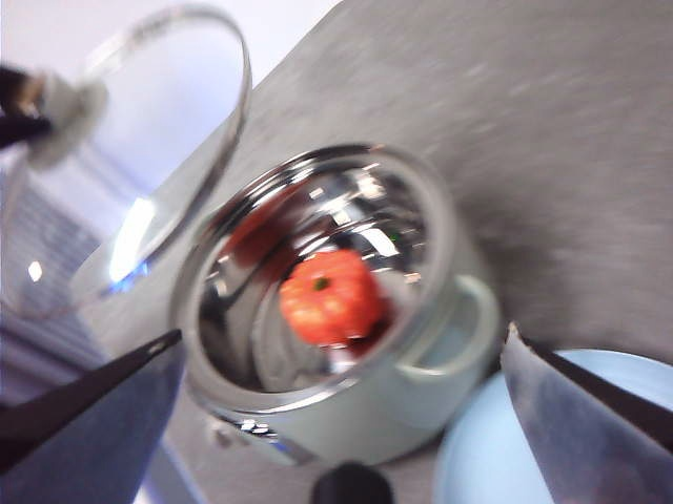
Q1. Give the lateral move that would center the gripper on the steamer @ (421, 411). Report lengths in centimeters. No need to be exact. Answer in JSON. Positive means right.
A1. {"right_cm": 5}

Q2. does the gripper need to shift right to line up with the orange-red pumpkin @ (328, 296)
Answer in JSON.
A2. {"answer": false}

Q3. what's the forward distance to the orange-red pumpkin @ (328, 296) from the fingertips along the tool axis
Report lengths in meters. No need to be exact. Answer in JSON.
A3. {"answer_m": 0.21}

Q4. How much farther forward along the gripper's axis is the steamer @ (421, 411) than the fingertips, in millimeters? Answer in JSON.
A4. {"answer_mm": 140}

